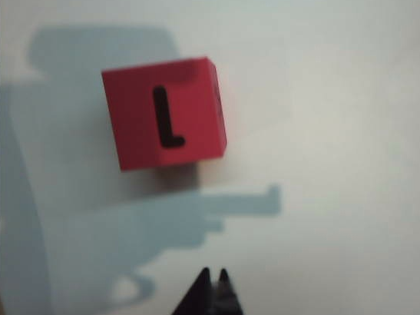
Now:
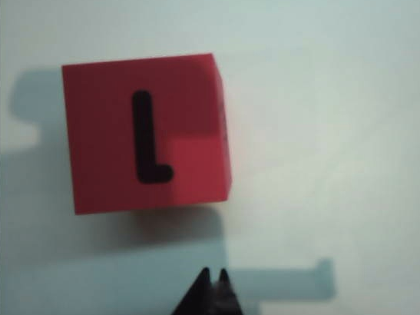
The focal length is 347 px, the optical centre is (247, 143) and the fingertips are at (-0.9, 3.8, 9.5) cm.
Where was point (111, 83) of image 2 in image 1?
[137, 83]
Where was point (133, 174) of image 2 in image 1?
[158, 143]
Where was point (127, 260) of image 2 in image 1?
[154, 204]
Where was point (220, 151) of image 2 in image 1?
[216, 123]
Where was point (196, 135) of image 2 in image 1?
[200, 116]
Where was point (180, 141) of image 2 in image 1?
[187, 119]
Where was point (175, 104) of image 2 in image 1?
[184, 95]
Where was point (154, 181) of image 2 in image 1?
[172, 147]
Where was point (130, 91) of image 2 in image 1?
[151, 87]
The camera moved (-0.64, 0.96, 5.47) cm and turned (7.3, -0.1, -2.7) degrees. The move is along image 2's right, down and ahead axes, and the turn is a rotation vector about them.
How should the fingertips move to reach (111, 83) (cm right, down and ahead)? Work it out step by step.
Match in image 1: (137, 83)
Lens distortion: small
Without the rotation = (137, 83) rotated by (-7.3, 0.1, 2.7) degrees = (141, 123)
Disparity in y = 123 − 83 = 40 px
Pixels from centre = 123 − 143 = -20 px
Depth = (focal length × move down − pixels from centre × move ahead) ÷ disparity = (347 × 0.96 − (-20) × 5.47) ÷ 40 = (333.12 − (-109.4)) ÷ 40 = 442.52 ÷ 40 = 11.1 cm
Right of the camera = (x − centre x) × depth ÷ focal length = (111 − 247) × 11.1 ÷ 347 = -4.4 cm
Down from the camera = (y − centre y) × depth ÷ focal length = (83 − 143) × 11.1 ÷ 347 = -1.9 cm
Offset = (right, down, depth) − fingertips = (-4.4, -1.9, 11.1) − (-0.9, 3.8, 9.5) = (-3.5, -5.7, 1.6) cm
Would the fingertips close on that exact spot? no
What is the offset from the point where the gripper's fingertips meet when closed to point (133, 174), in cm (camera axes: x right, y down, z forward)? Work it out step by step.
Match in image 1: (158, 143)
Lens distortion: small
Without the rotation = (158, 143) rotated by (-7.3, 0.1, 2.7) degrees = (157, 183)
Disparity in x = 157 − 133 = 24 px
Pixels from centre = 157 − 247 = -90 px
Depth = (focal length × move right − pixels from centre × move ahead) ÷ disparity = (347 × (-0.64) − (-90) × 5.47) ÷ 24 = (-222.08 − (-492.3)) ÷ 24 = 270.22 ÷ 24 = 11.3 cm
Right of the camera = (x − centre x) × depth ÷ focal length = (133 − 247) × 11.3 ÷ 347 = -3.7 cm
Down from the camera = (y − centre y) × depth ÷ focal length = (174 − 143) × 11.3 ÷ 347 = 1.0 cm
Offset = (right, down, depth) − fingertips = (-3.7, 1.0, 11.3) − (-0.9, 3.8, 9.5) = (-2.8, -2.8, 1.8) cm
Would the fingertips close on that exact spot? no
